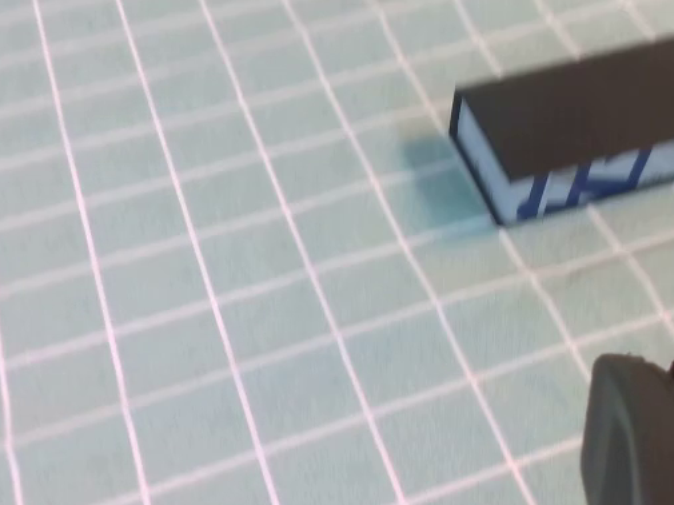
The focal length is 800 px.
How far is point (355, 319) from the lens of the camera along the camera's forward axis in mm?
373

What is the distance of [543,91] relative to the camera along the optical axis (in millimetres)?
402

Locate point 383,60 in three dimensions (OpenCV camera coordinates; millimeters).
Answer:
(27, -112, 470)

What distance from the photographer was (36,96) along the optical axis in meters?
0.463

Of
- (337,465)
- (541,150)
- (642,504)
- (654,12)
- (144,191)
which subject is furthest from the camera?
(654,12)

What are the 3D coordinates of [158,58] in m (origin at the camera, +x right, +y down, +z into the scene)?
(-0.106, -0.115, 0.479)

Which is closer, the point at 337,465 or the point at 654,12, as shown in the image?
the point at 337,465

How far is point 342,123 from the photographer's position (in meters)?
0.443

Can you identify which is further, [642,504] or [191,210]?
[191,210]

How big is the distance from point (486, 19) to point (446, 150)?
10.8 cm

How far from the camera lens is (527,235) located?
396 mm

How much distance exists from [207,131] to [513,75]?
0.166 metres

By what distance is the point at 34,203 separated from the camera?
0.419 meters

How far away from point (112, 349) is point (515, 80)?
235mm

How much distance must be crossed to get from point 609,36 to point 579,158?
0.136 metres

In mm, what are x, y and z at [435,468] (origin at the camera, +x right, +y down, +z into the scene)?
(41, 89, 332)

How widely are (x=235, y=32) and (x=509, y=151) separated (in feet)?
0.650

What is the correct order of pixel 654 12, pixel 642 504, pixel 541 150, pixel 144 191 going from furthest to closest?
pixel 654 12 > pixel 144 191 > pixel 541 150 > pixel 642 504

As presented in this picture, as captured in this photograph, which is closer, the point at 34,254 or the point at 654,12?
the point at 34,254

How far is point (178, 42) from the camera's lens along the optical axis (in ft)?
1.593

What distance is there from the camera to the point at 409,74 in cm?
46.3

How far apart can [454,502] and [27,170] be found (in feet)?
0.910

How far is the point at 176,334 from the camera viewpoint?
372 millimetres
